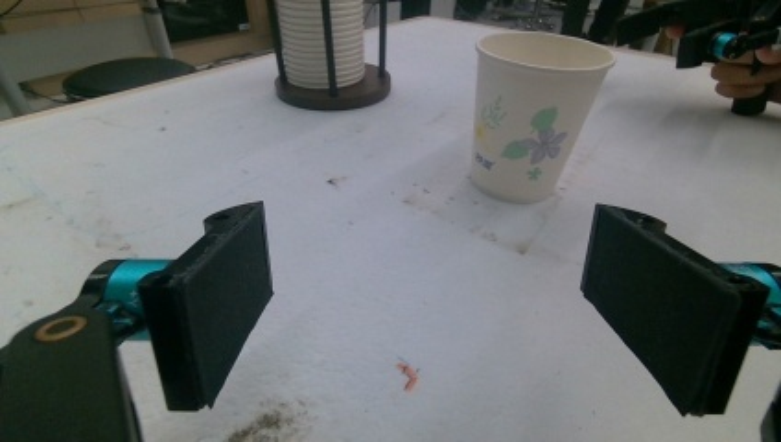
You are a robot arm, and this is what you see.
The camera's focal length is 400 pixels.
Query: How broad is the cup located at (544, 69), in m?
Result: 0.056 metres.
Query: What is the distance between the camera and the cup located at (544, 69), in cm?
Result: 18.5 centimetres.
